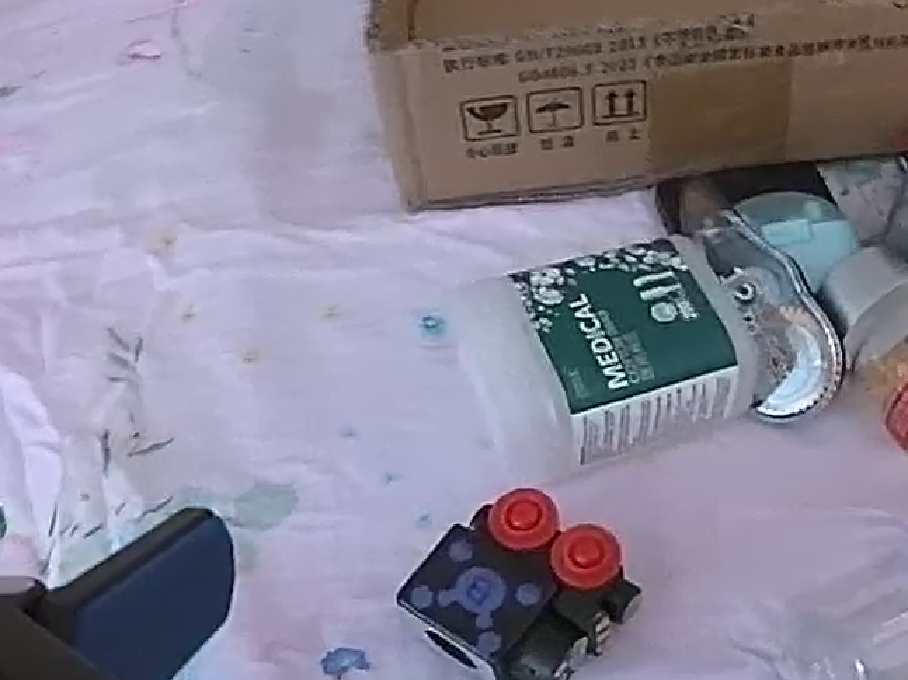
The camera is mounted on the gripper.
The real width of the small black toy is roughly 0.053 m.
